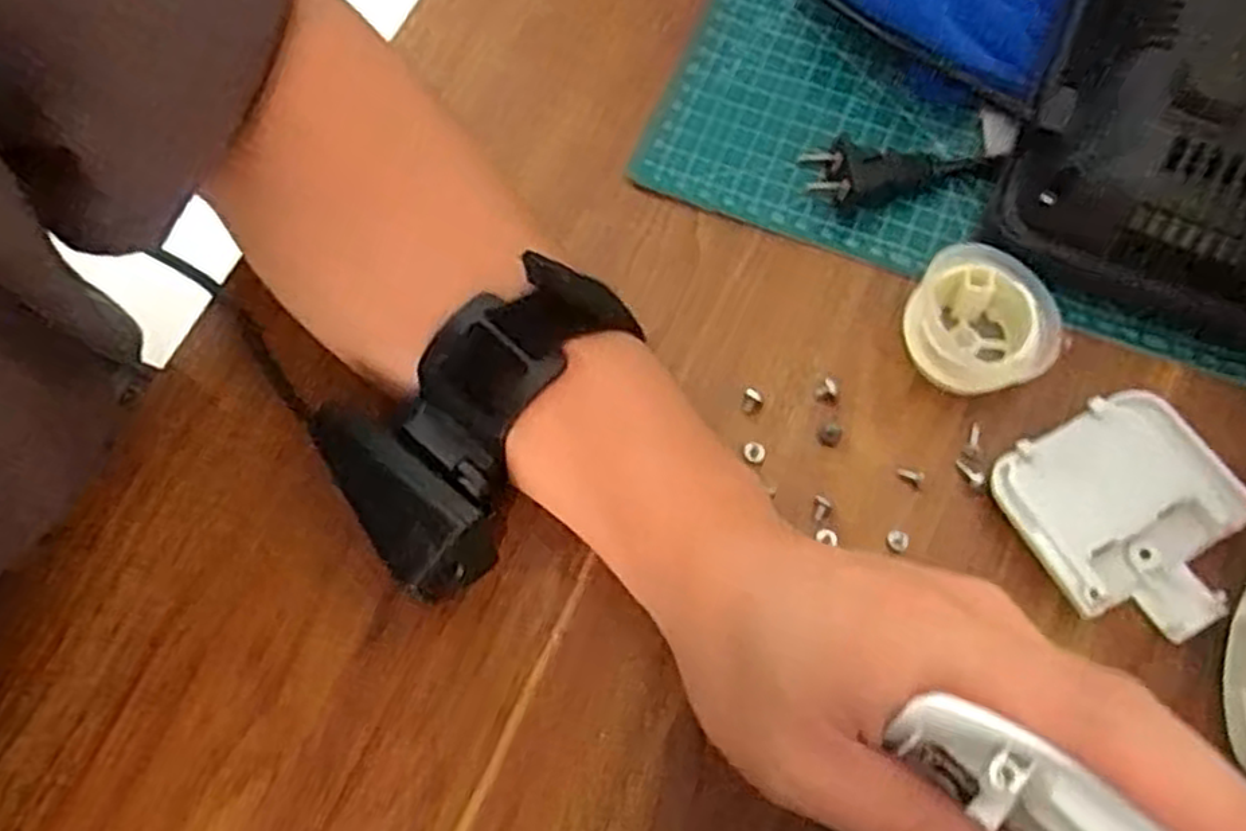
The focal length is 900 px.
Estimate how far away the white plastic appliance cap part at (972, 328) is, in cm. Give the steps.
Edges: (901, 319), (1061, 319)
Physical size ≈ 5.7 cm
Size in the image = 1061 - 901 = 160 px
Distance from the camera = focal length × physical size / size in the image = 900 × 5.7 / 160 = 32.1 cm
